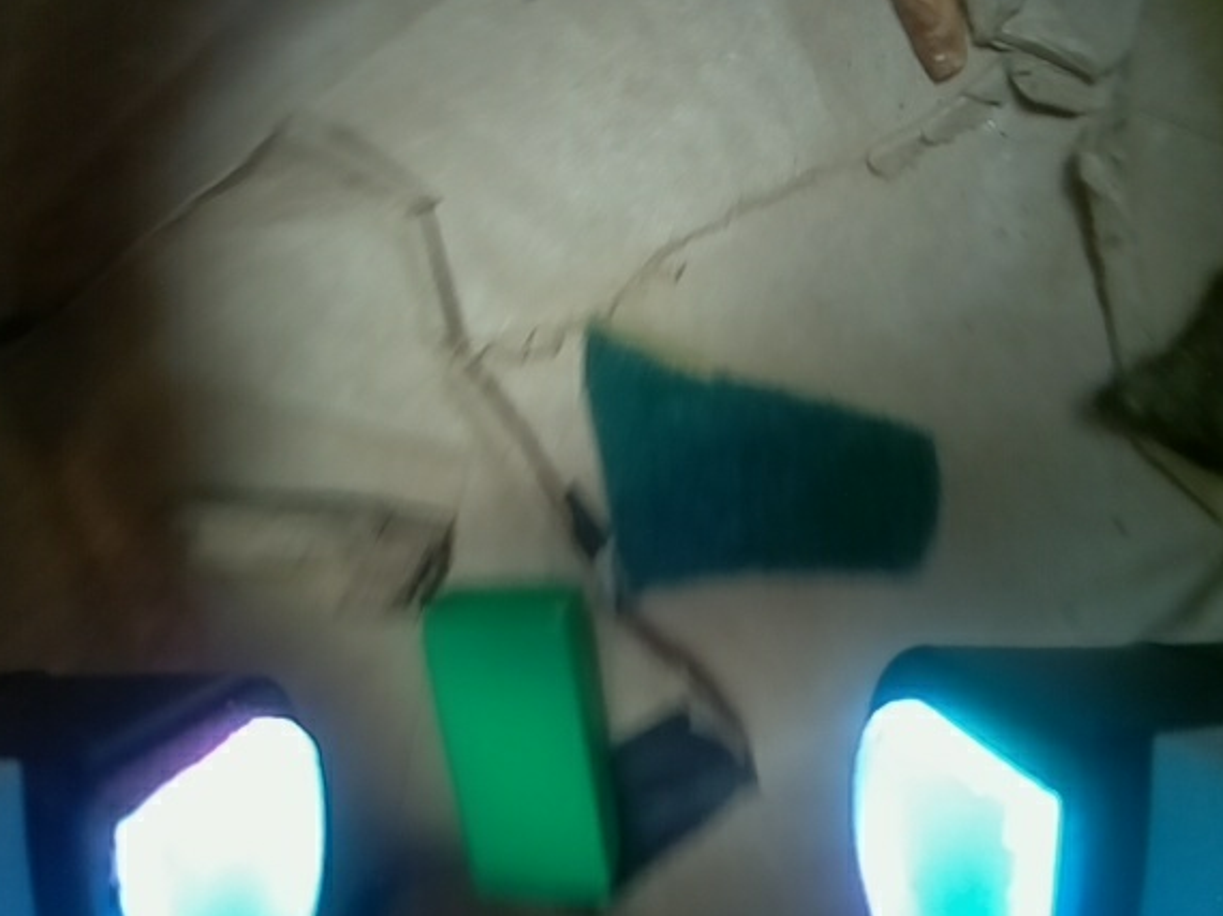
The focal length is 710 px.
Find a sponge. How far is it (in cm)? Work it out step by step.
Pixel: (764, 483)
Opposite edges: (602, 463), (929, 439)
Span in pixels = √((929 - 602)² + (463 - 439)²) = 328 px
Real span ≈ 4.8 cm
Depth = focal length × real span / span in pixels = 710 × 4.8 / 328 = 10.4 cm
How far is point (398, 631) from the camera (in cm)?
15.2
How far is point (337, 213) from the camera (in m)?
0.134
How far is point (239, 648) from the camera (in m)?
0.162
